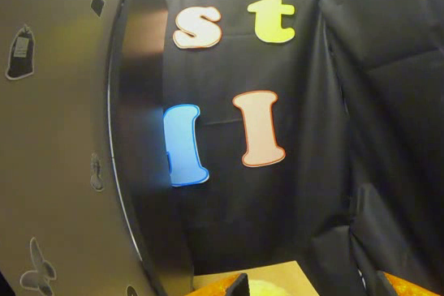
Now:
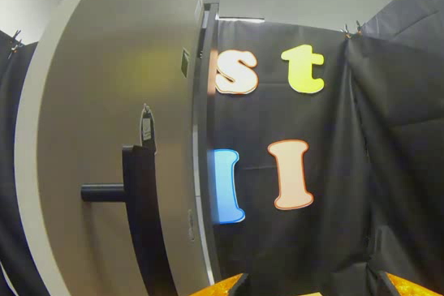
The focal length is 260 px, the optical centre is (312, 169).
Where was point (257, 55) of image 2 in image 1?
[221, 9]
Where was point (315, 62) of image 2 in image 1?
[284, 12]
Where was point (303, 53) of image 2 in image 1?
[271, 5]
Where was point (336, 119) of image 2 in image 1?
[310, 69]
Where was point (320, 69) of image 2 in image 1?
[290, 19]
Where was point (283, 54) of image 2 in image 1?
[250, 7]
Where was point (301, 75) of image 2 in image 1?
[269, 25]
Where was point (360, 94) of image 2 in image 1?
[335, 41]
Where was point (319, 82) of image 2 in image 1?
[289, 31]
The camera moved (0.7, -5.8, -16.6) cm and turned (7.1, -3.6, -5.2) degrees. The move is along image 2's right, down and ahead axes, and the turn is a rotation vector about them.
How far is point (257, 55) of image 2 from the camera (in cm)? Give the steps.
Same point in image 1: (221, 9)
Lens distortion: too large to triangulate
Depth by eye: about 114.3 cm
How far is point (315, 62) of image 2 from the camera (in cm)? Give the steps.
Same point in image 1: (284, 12)
Lens distortion: too large to triangulate
Depth by eye: about 127.5 cm
